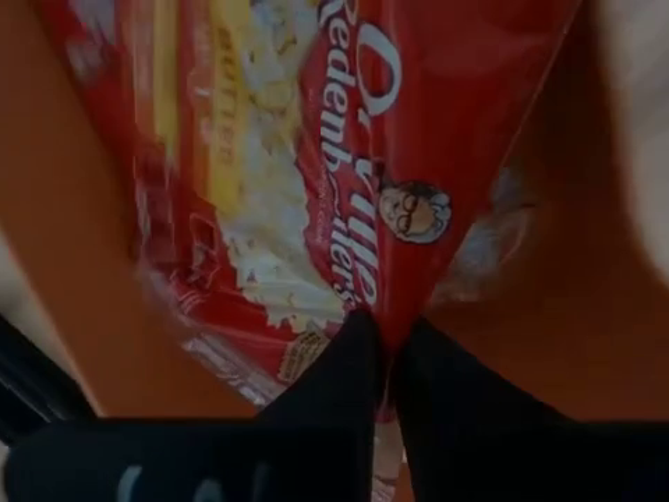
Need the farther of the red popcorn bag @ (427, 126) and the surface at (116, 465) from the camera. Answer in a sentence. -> Of the red popcorn bag @ (427, 126) and the surface at (116, 465), the camera is farther from the red popcorn bag @ (427, 126).
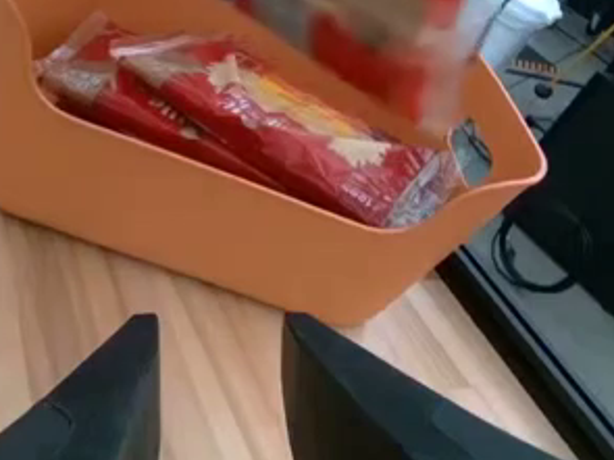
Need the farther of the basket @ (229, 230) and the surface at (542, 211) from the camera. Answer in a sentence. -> Of the basket @ (229, 230) and the surface at (542, 211), the camera is farther from the surface at (542, 211).
